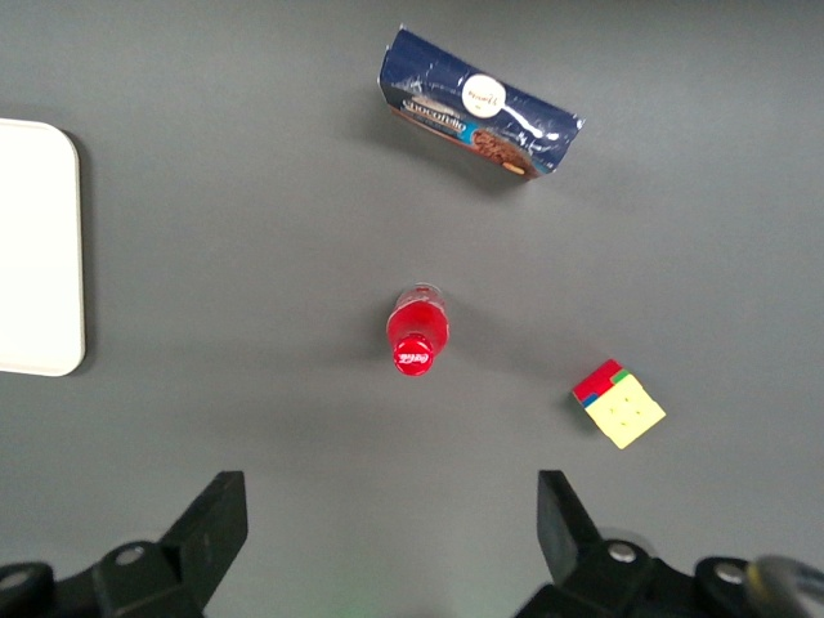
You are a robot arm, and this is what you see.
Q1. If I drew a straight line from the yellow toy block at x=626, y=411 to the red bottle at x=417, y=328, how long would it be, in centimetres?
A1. 24.5 cm

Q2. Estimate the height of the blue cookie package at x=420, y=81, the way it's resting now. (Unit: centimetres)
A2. 12.6 cm

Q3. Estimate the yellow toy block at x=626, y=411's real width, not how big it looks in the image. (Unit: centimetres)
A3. 5.5 cm

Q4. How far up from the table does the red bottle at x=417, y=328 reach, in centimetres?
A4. 18.4 cm

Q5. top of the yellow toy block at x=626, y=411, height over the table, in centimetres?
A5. 5.8 cm

